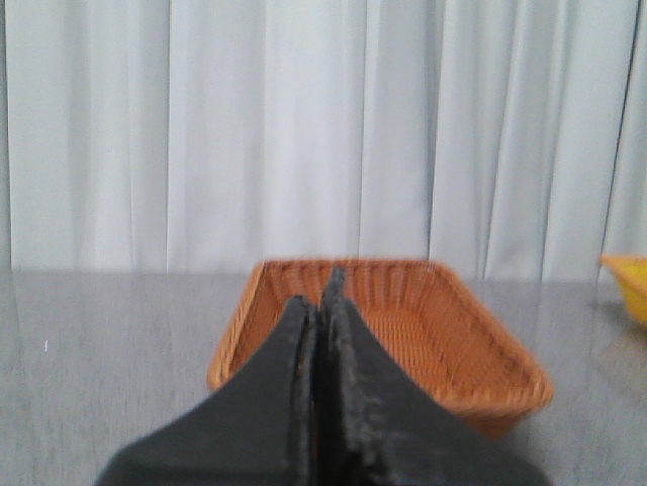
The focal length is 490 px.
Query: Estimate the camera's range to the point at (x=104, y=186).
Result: Depth: 79 centimetres.
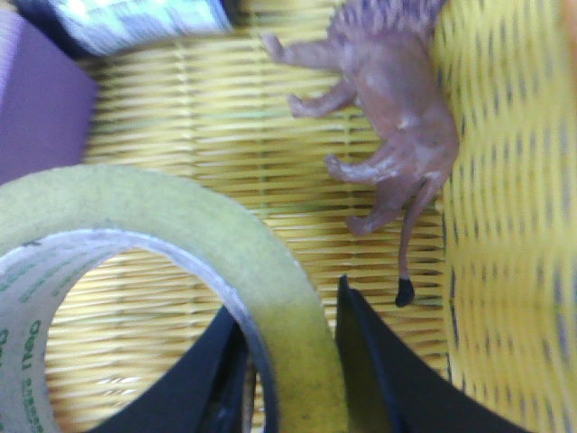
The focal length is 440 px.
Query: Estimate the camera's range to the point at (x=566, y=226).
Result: Depth: 14 centimetres.
